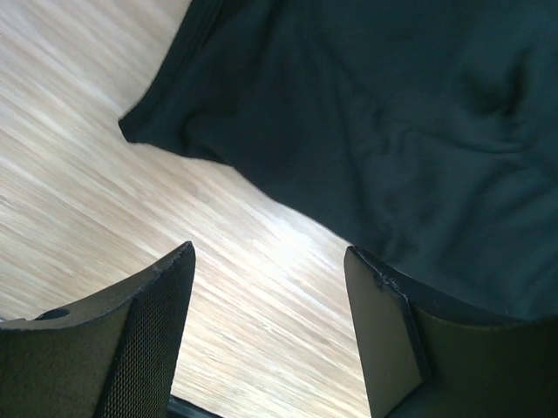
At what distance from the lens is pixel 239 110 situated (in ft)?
0.63

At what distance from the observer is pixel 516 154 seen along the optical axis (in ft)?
0.74

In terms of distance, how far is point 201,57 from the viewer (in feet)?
0.58

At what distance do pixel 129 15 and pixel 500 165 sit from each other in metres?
0.24

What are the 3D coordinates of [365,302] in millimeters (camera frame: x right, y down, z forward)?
(29, 31, 116)

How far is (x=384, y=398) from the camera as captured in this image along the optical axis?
9.9 centimetres

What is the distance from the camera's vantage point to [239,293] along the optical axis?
24.2cm

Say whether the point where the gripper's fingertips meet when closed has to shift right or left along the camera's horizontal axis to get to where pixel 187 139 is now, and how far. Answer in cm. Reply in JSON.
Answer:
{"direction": "left", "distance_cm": 4.8}

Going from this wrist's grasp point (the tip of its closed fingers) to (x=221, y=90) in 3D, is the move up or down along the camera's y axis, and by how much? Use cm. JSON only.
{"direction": "up", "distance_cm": 8.4}

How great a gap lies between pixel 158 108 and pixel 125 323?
0.14 meters

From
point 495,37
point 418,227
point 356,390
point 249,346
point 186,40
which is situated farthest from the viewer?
point 356,390

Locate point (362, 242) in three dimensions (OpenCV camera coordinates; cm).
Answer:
(5.7, 2.2, 23.6)

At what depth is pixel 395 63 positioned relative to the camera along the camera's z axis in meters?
0.19

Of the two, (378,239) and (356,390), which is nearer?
(378,239)

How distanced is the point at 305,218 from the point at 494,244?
0.482 feet

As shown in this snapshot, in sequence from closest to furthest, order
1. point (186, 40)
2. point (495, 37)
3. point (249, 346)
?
point (186, 40)
point (495, 37)
point (249, 346)

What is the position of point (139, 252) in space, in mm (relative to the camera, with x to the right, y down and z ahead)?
(-90, 26, 219)

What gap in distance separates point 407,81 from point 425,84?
11mm

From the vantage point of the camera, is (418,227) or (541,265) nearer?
(418,227)

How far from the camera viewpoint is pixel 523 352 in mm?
49

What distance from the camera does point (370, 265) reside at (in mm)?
118

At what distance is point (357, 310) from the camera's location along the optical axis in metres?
0.13

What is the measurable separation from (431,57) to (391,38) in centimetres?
2.7

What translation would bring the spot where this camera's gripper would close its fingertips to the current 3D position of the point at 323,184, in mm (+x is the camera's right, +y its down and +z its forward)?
(31, -35, 65)

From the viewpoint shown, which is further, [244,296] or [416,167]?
[244,296]

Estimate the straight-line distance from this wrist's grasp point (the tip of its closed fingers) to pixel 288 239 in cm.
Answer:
8.2

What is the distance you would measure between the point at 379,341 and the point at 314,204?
0.408 feet
